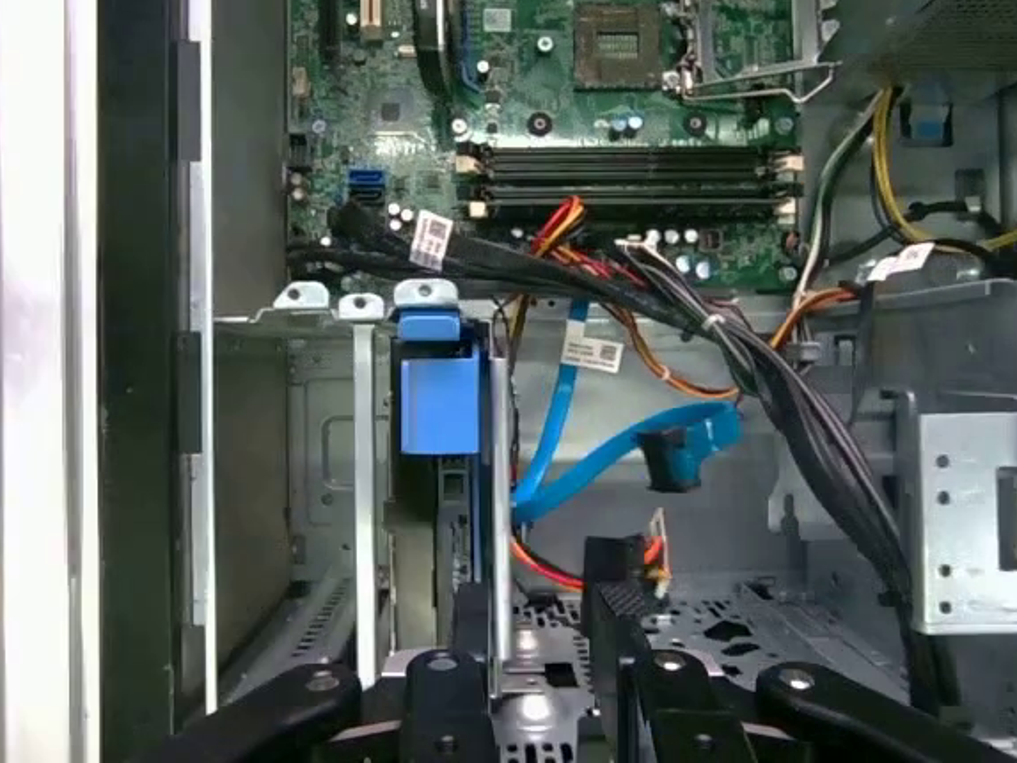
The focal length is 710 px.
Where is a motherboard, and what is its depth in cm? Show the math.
Pixel: (496, 66)
Opposite edges: (289, 94), (799, 102)
Apparent span = √((799 − 289)² + (102 − 94)²) = 510 px
Actual span ≈ 24.4 cm
Distance = focal length × actual span ÷ apparent span = 710 × 24.4 ÷ 510 = 34.0 cm
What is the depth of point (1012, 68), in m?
0.31
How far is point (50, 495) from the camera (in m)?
0.35
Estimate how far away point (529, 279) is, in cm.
26.6
